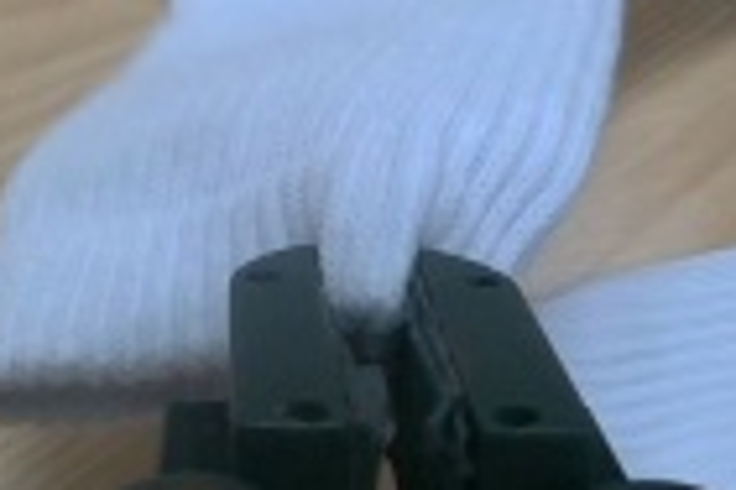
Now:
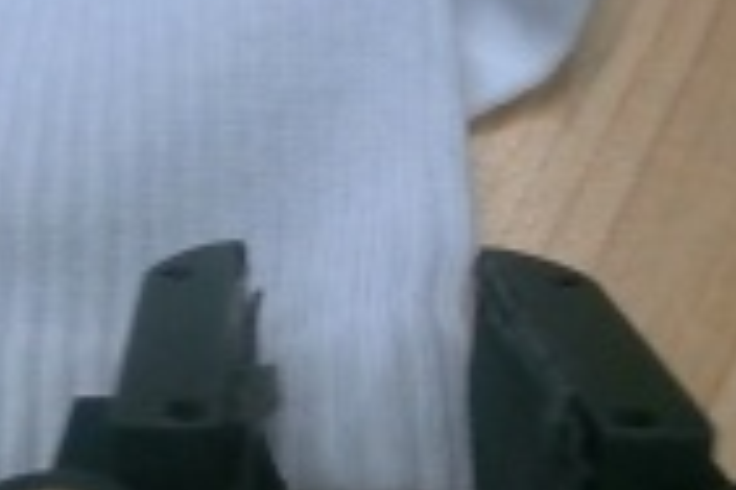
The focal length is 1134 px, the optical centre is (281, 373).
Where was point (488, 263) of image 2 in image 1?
on the gripper
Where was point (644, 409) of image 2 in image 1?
on the gripper
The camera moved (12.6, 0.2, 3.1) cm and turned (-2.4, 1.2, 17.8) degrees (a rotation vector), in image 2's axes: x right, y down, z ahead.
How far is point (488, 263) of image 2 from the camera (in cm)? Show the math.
In image 1: it moves with the camera, so can't triangulate
Depth by eye ≈ 9.7 cm
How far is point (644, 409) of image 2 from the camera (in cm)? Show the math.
In image 1: it moves with the camera, so can't triangulate
Depth by eye ≈ 7.5 cm
